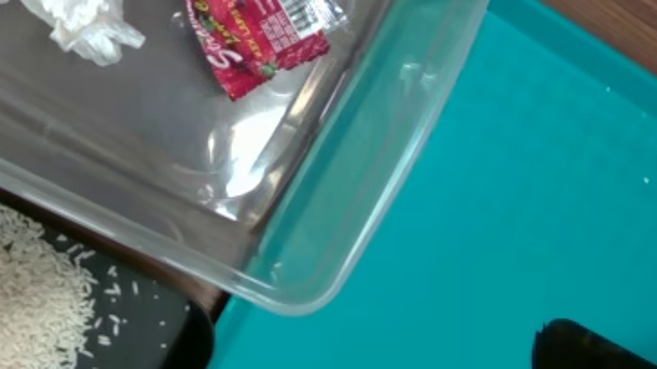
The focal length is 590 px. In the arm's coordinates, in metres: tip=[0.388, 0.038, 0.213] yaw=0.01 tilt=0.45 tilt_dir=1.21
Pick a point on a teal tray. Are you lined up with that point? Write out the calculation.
Teal tray: at (592, 208)
Where the gripper would land: (181, 183)
Gap right in the picture ≈ 0.245 m
Gap up in the picture ≈ -0.017 m
Picture right, in the arm's axes = (cos(yaw), sin(yaw)) = (cos(0.01), sin(0.01)) = (1.000, 0.010)
Picture up, in the arm's axes = (-sin(yaw), cos(yaw)) = (-0.010, 1.000)
Move = gap right · picture right + gap up · picture up = 0.245 · (1.000, 0.010) + (-0.017) · (-0.010, 1.000) = (0.245, -0.015) m
New position = tip + move = (0.388, 0.038) + (0.245, -0.015) = (0.633, 0.023) m
Distance to move = √(0.245² + (-0.015)²) = 0.245 m
Lined up (within 0.02 m)? 0.245 ≥ 0.02, so no
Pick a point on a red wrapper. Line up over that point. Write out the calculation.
Red wrapper: at (259, 13)
Where the gripper would land: (181, 183)
Gap right in the picture ≈ 0.035 m
Gap up in the picture ≈ 0.086 m
Picture right, in the arm's axes = (cos(yaw), sin(yaw)) = (cos(0.01), sin(0.01)) = (1.000, 0.010)
Picture up, in the arm's axes = (-sin(yaw), cos(yaw)) = (-0.010, 1.000)
Move = gap right · picture right + gap up · picture up = 0.035 · (1.000, 0.010) + 0.086 · (-0.010, 1.000) = (0.034, 0.086) m
New position = tip + move = (0.388, 0.038) + (0.034, 0.086) = (0.422, 0.124) m
Distance to move = √(0.034² + 0.086²) = 0.092 m
Lined up already (within 0.02 m)? 0.092 ≥ 0.02, so no
